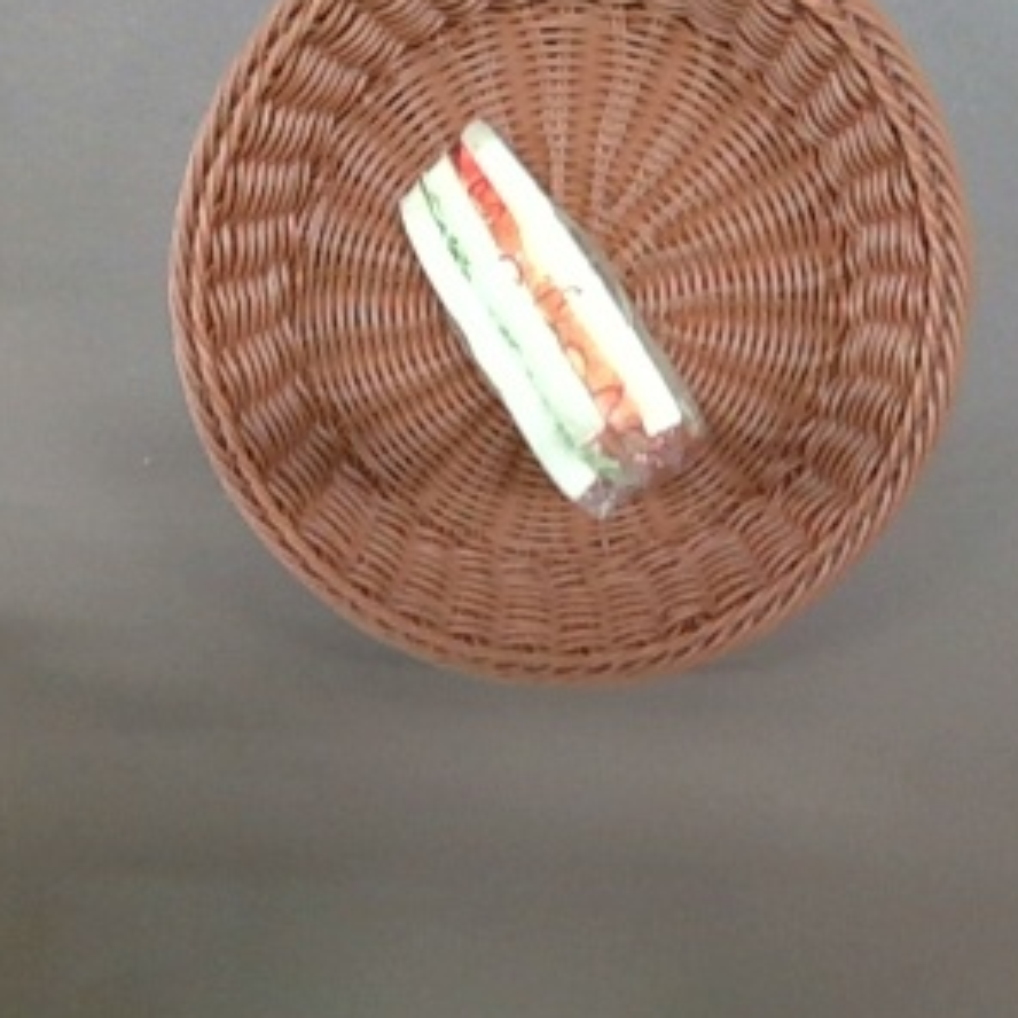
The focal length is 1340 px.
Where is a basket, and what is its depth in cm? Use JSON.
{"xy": [696, 84], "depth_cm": 49.6}
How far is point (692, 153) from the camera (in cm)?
50.2
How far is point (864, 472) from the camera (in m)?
0.511
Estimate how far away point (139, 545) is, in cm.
58.6
